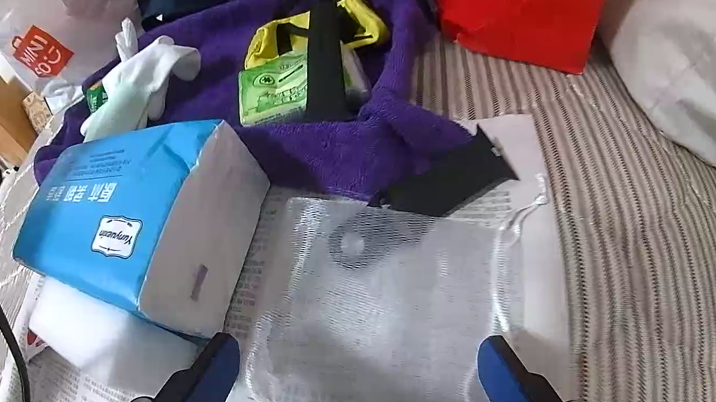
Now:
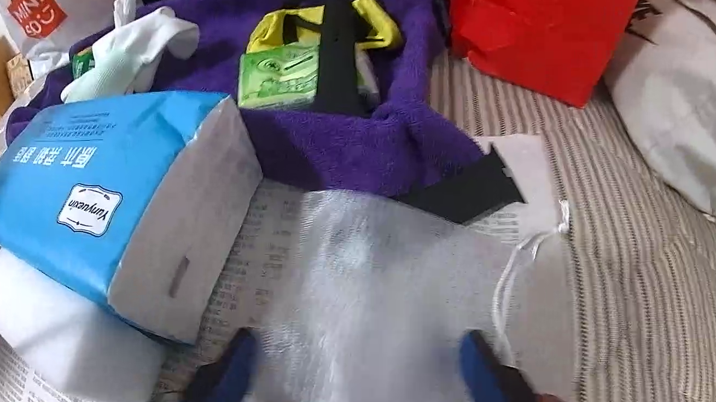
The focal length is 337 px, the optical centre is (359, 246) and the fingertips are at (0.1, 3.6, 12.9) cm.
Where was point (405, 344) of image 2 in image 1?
[404, 329]
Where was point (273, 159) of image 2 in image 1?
[275, 168]
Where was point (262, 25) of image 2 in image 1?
[255, 40]
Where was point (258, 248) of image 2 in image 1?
[271, 249]
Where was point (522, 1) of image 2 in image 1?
out of view
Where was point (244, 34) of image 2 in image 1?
[242, 49]
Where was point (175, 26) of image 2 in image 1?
[176, 53]
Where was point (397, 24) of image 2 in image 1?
[383, 18]
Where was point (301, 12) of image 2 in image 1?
[292, 20]
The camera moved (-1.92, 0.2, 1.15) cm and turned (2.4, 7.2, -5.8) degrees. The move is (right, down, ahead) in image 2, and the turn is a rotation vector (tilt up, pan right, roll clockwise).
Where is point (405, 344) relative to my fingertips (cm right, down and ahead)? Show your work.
Same point in image 1: (404, 329)
Lens distortion: small
Corrected for the turn = (404, 329) rotated by (-2.4, -7.2, 5.8) degrees = (352, 345)
Disparity in x = 352 - 405 = -53 px
Pixels from centre = 352 - 359 = -7 px
Depth = (focal length · move right - pixels from centre · move ahead) / disparity = (337 · (-1.92) - (-7) · 1.15) / (-53) = (-647.04 - (-8.05)) / (-53) = -638.99 / (-53) = 12.1 cm
Right of the camera ≈ 1.7 cm
Down from the camera ≈ 3.7 cm
From the fingertips = (right, down, depth) - fingertips = (1.7, 3.7, 12.1) - (0.1, 3.6, 12.9) = (1.6, 0.1, -0.8) cm
Between the fingers? yes
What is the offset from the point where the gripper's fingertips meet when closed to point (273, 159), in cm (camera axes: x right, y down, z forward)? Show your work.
Same point in image 1: (275, 168)
Lens distortion: small
Corrected for the turn = (275, 168) rotated by (-2.4, -7.2, 5.8) degrees = (237, 170)
Disparity in x = 237 - 273 = -36 px
Pixels from centre = 237 - 359 = -122 px
Depth = (focal length · move right - pixels from centre · move ahead) / disparity = (337 · (-1.92) - (-122) · 1.15) / (-36) = (-647.04 - (-140.3)) / (-36) = -506.74 / (-36) = 14.1 cm
Right of the camera ≈ -3.7 cm
Down from the camera ≈ -3.8 cm
From the fingertips = (right, down, depth) - fingertips = (-3.7, -3.8, 14.1) - (0.1, 3.6, 12.9) = (-3.8, -7.4, 1.2) cm
Between the fingers? no
